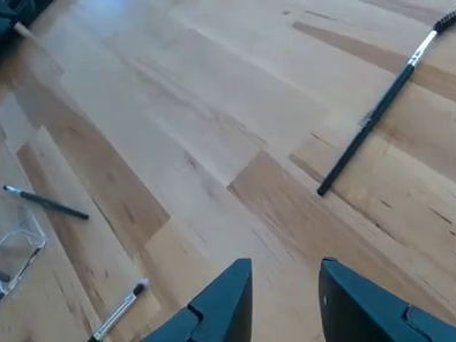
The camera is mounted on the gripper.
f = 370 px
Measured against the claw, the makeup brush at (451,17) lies right.
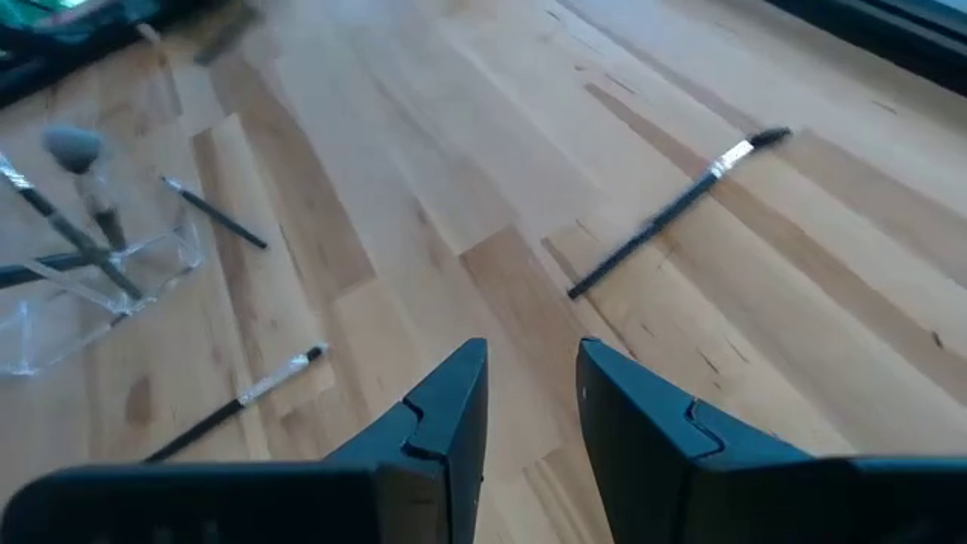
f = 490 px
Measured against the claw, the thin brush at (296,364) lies left.
